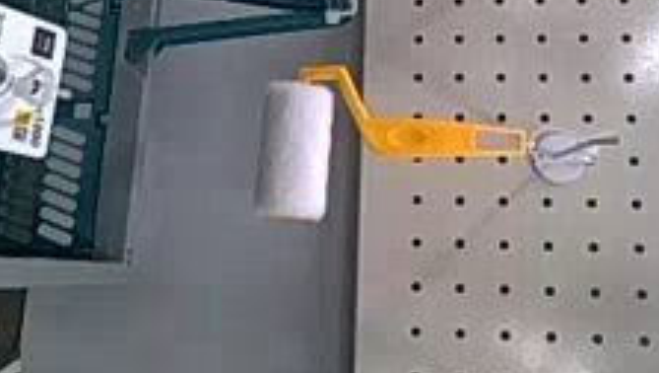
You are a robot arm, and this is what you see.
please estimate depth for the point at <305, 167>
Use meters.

approximately 0.369m

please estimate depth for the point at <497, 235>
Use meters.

approximately 0.433m

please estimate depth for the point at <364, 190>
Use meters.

approximately 0.448m

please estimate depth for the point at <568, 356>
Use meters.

approximately 0.419m

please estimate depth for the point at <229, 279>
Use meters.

approximately 0.484m

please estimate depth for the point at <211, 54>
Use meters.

approximately 0.507m

